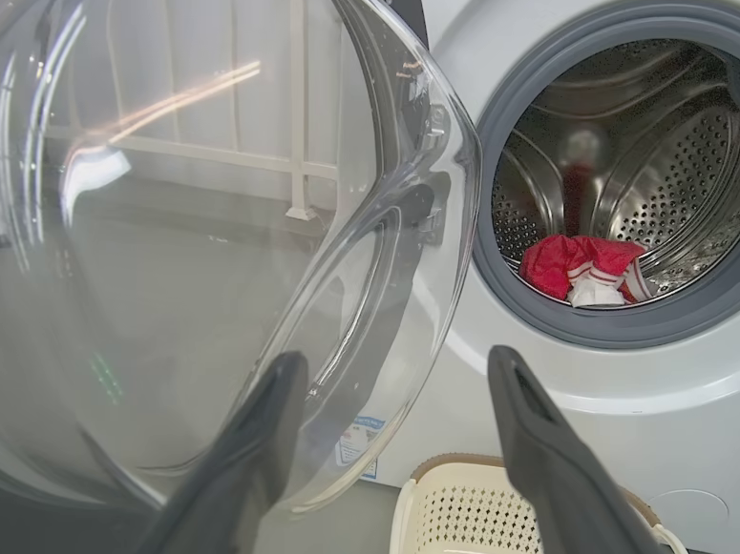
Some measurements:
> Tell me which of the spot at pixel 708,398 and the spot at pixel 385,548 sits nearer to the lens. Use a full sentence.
Depth-wise, of the spot at pixel 708,398 and the spot at pixel 385,548, the nearer is the spot at pixel 708,398.
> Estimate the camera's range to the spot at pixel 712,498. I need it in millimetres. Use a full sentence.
The spot at pixel 712,498 lies at roughly 515 mm from the camera.
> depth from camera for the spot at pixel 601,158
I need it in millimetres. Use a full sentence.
Seen from the camera, the spot at pixel 601,158 lies at a depth of 700 mm.
